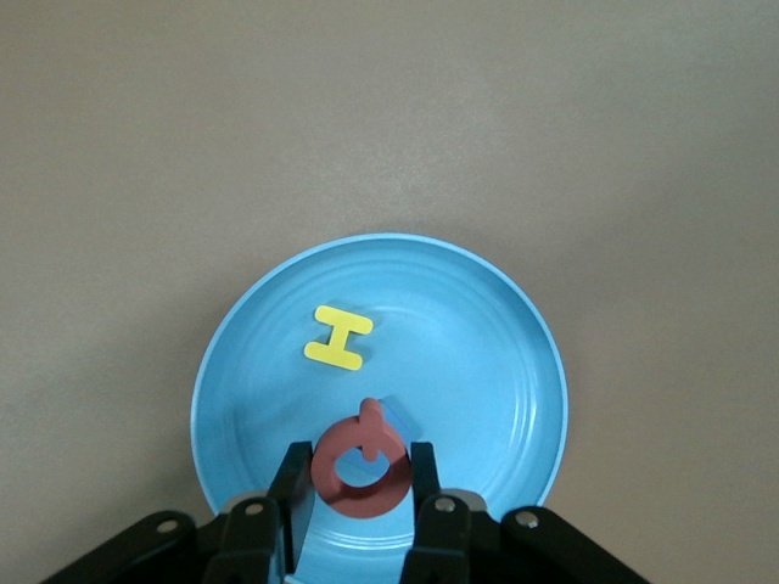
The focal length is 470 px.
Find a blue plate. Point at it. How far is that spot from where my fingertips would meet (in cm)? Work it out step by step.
Where the fingertips would meet: pixel (360, 465), depth ≈ 16.4 cm
Blue plate: pixel (464, 368), depth ≈ 26.8 cm
Ahead = object depth - fingertip depth = 26.8 - 16.4 = 10.4 cm
Right of the fingertips ≈ 5.2 cm
Down from the fingertips ≈ -1.7 cm
Distance = √(ahead² + right² + down²) = √(10.4² + 5.2² + (-1.7)²) = 11.8 cm
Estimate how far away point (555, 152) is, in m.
0.27
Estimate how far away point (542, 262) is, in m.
0.28
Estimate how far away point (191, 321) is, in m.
0.26
